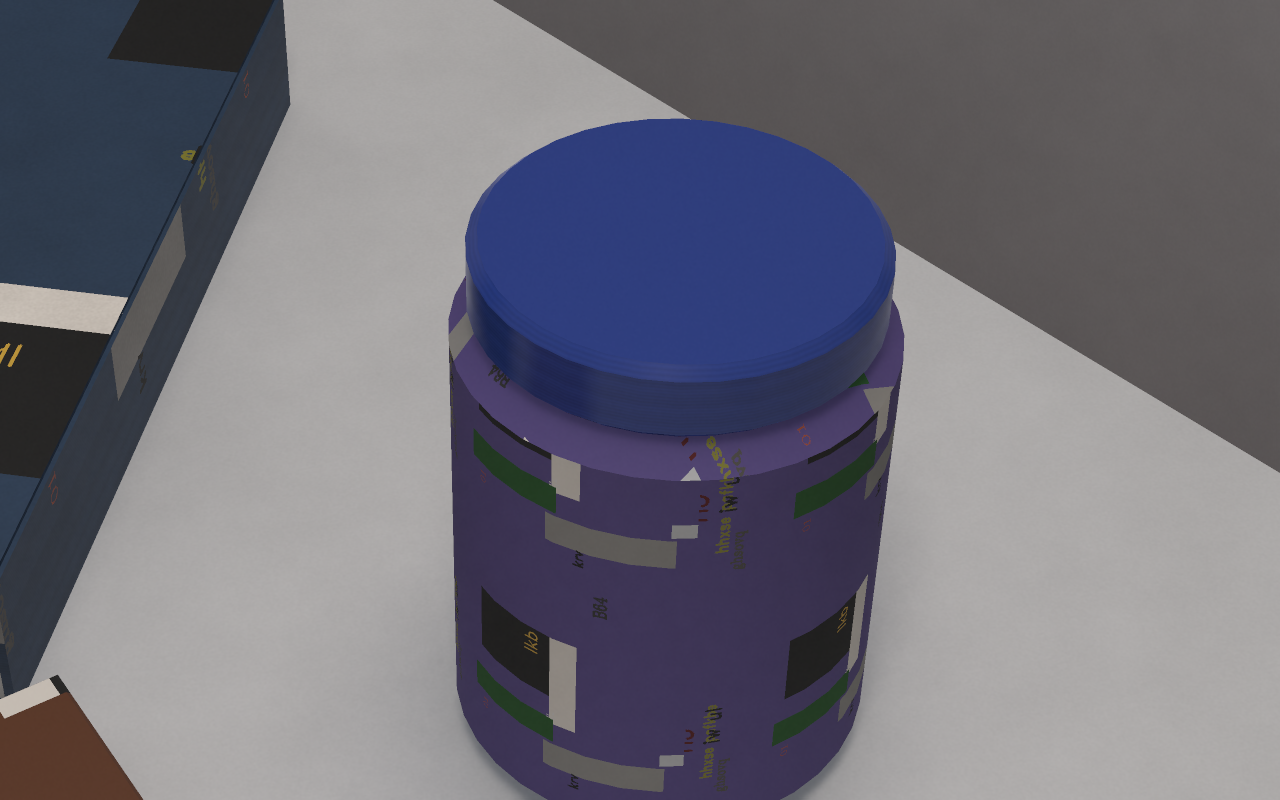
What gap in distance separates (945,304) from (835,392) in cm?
18.4

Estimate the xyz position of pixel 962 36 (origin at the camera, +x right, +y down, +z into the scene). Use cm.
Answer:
(10.2, -11.5, 81.0)

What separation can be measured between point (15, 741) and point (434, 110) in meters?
0.242

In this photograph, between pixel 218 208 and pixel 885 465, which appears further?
pixel 218 208

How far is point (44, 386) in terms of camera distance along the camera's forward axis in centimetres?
50.9

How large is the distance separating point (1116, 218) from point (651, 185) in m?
0.389

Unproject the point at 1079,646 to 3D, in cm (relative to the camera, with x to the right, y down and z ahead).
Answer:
(8.8, 4.9, 51.1)

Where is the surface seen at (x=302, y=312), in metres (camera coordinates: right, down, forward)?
(-0.077, -0.020, 0.584)

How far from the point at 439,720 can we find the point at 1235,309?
371 millimetres

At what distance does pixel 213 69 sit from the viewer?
598 millimetres

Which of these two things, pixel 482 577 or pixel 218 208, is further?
pixel 218 208

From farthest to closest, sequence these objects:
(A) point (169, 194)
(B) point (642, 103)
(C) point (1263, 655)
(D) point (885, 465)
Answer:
(B) point (642, 103)
(A) point (169, 194)
(C) point (1263, 655)
(D) point (885, 465)

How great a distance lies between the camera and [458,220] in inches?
24.12

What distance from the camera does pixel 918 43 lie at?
82.6 cm

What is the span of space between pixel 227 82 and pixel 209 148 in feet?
0.079

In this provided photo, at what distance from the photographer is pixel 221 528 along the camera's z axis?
0.529 m

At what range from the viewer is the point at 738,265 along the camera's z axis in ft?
1.377

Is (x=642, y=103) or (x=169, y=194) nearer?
(x=169, y=194)

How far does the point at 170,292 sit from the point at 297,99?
0.106m

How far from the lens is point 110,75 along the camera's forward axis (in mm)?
595

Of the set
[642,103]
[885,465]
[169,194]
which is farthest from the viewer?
[642,103]

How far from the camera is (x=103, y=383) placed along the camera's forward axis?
0.518m

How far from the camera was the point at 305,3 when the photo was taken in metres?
0.684
